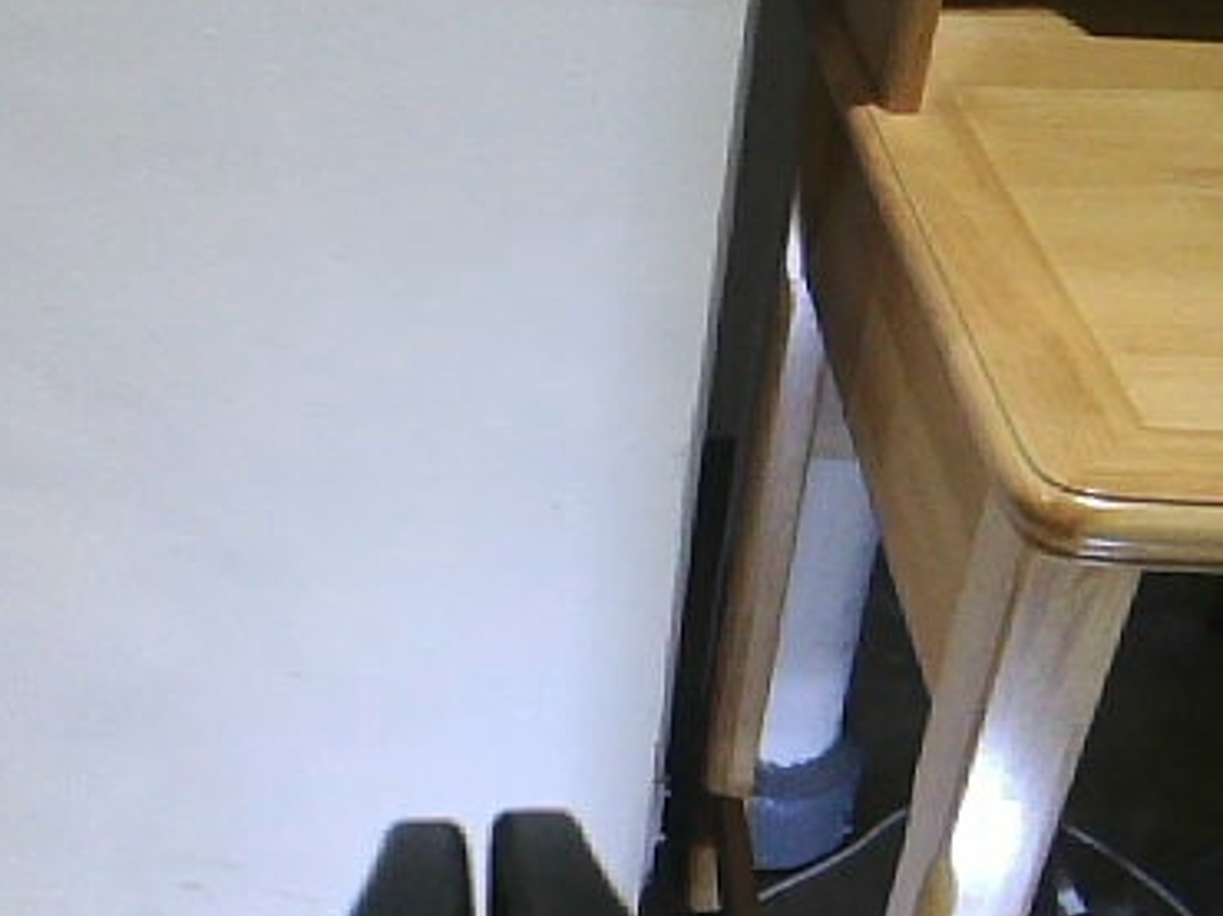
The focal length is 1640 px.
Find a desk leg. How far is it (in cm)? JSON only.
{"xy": [1036, 620], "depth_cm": 53.0}
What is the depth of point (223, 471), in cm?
84.2
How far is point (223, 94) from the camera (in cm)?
72.3
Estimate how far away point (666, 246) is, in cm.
76.0
